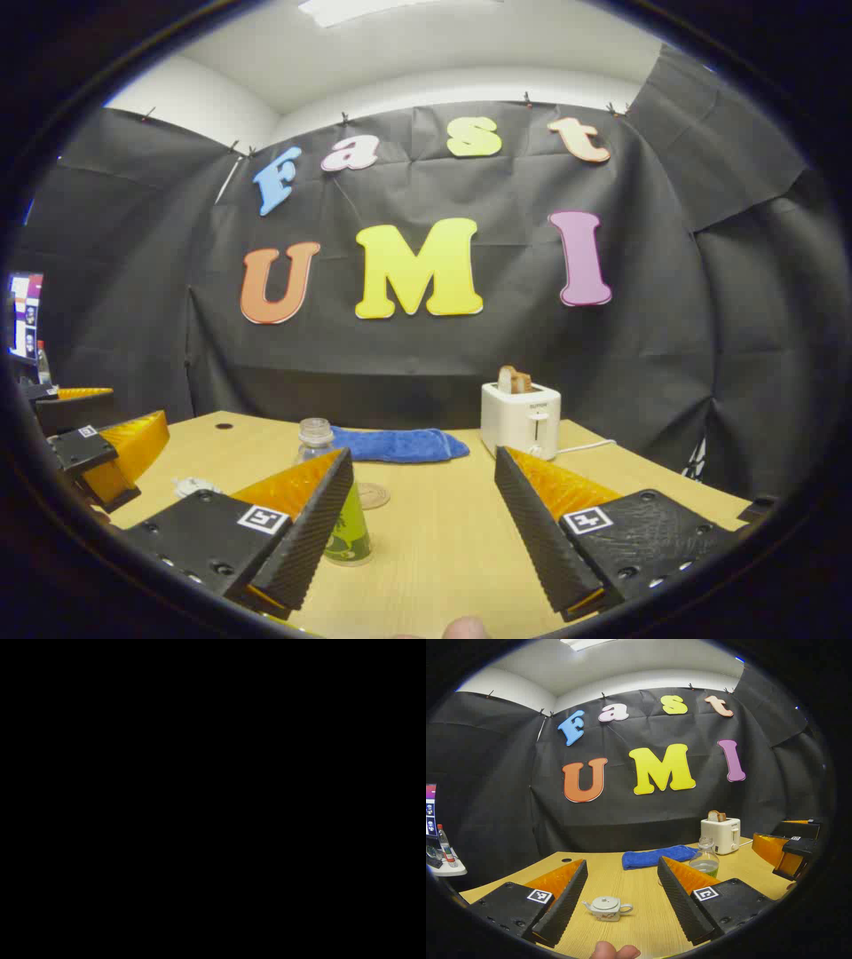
> Is the lidded teapot near (607,908) less than 300 mm from the camera?
Yes
> Check which of the rolled blue cloth towel near (656,854) and point (573,818) is farther from the camera.
Point (573,818)
> whether point (625,808) is farther from the viewer than the white boxy plastic toaster near (721,834)
Yes
> The pale wood-grain counter near (642,888) closer than 200 mm to the lens?
No
> Looking at this photo, what's the depth of point (589,822)?
About 747 mm
> If I'm looking through this camera, how far away is point (737,843)?
About 454 mm
